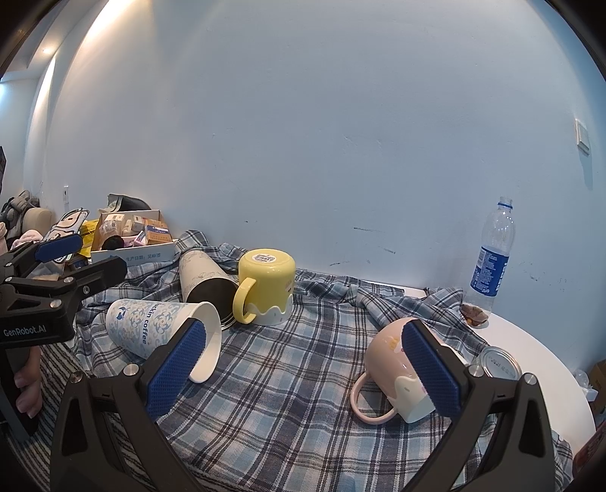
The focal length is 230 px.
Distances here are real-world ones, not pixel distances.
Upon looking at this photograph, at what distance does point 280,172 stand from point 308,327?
1.045ft

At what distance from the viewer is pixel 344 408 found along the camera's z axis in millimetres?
195

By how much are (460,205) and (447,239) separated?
0.260ft

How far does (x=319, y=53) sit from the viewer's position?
36.6 cm

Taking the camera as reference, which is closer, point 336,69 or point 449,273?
point 336,69

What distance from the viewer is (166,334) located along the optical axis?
179mm

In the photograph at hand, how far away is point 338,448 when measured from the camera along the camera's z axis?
0.15 metres

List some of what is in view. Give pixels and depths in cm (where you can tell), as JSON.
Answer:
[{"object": "tin can", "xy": [500, 363]}, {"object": "water bottle", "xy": [492, 257]}, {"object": "pink mug", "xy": [394, 375], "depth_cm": 17.8}]

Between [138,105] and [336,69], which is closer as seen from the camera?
[336,69]

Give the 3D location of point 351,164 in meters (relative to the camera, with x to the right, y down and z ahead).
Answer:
(0.100, -0.176, 0.434)

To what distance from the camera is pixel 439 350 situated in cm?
7.4

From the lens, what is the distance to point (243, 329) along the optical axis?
30.4cm

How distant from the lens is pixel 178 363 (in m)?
0.08

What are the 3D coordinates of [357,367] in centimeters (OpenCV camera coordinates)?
(6.8, 14.0, 25.4)

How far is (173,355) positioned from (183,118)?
0.61m

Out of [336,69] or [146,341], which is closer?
[146,341]

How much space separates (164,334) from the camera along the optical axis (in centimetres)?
18.0

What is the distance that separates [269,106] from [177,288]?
41.5cm
